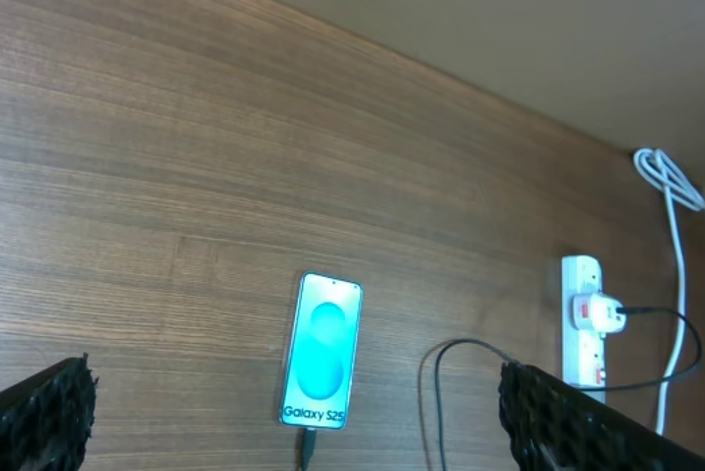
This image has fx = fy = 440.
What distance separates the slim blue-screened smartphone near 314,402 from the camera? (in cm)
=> Approx. 42.2 cm.
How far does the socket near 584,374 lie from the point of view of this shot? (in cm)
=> Approx. 57.2 cm.
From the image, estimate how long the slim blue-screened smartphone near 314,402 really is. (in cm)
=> Approx. 14.4 cm.
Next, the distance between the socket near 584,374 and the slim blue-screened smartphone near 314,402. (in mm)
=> Approx. 391 mm.
